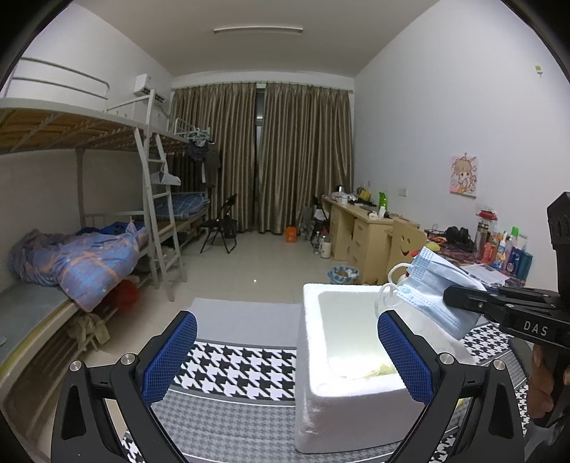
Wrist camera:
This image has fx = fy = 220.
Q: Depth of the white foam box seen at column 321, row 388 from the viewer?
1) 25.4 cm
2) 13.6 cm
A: 2)
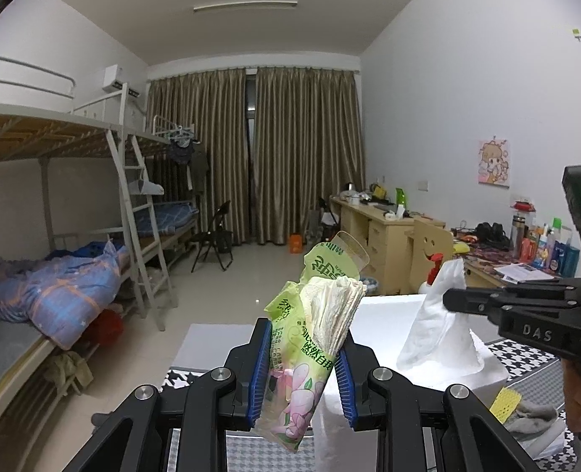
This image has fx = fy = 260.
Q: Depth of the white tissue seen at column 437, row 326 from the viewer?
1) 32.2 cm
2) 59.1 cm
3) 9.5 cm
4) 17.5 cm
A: 4)
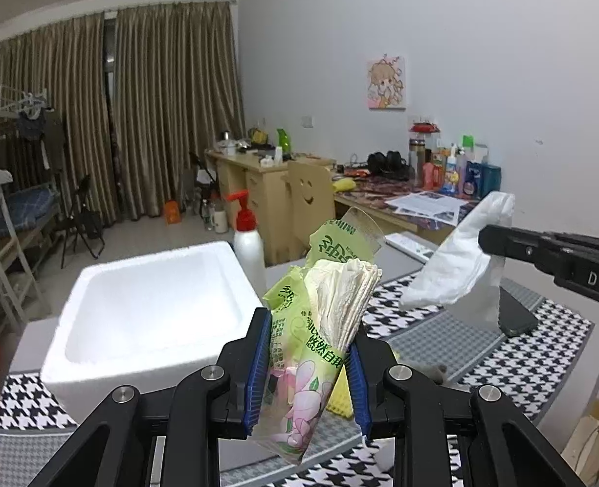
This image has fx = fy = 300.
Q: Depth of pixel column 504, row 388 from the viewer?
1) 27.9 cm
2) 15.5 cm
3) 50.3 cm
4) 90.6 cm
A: 1)
